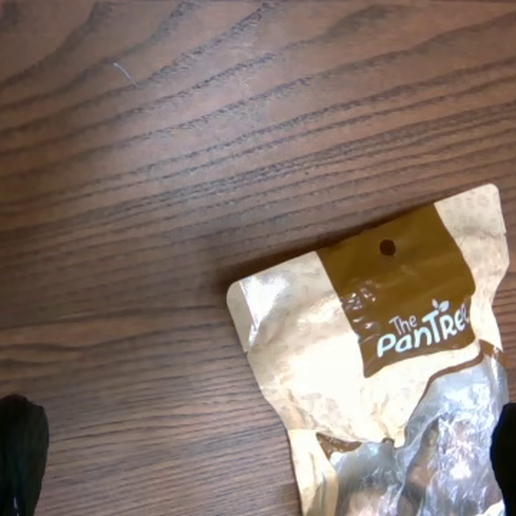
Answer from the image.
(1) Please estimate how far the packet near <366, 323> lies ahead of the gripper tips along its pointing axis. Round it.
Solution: Approximately 9 cm
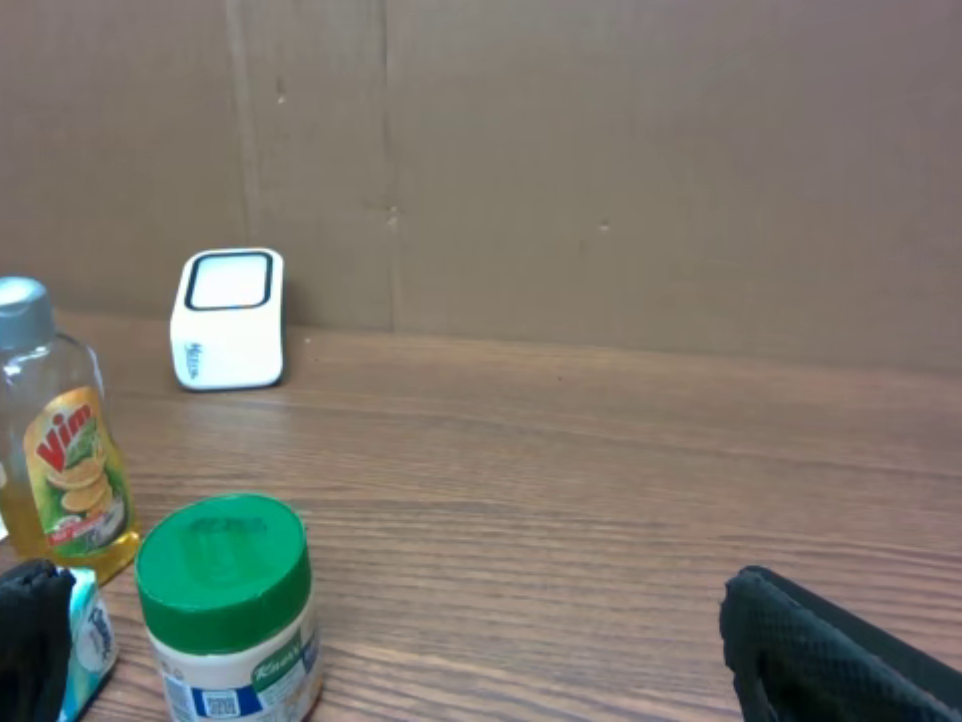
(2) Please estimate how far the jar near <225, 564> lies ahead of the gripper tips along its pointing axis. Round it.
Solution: Approximately 12 cm
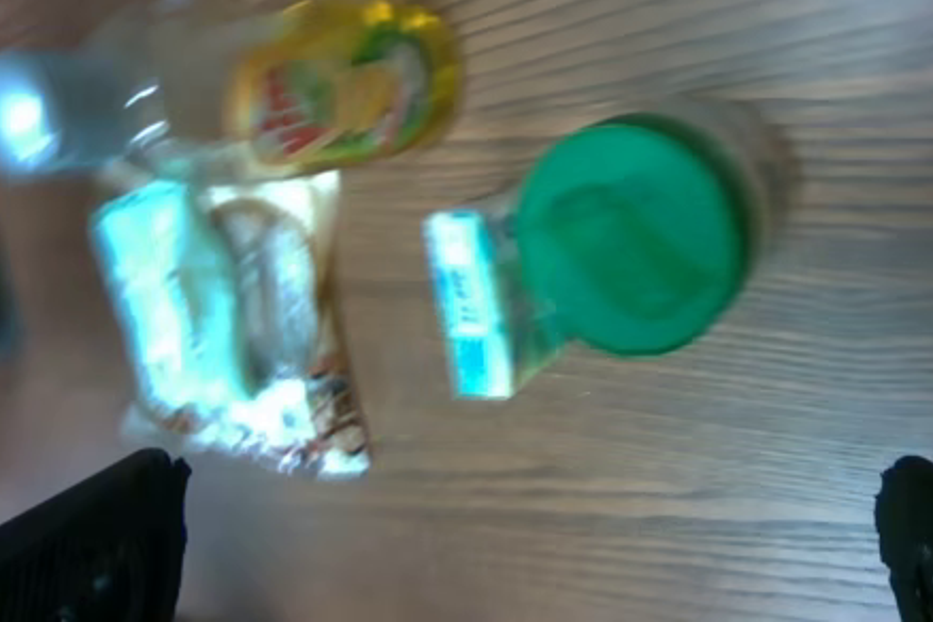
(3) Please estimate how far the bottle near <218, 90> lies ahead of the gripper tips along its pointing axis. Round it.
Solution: Approximately 13 cm
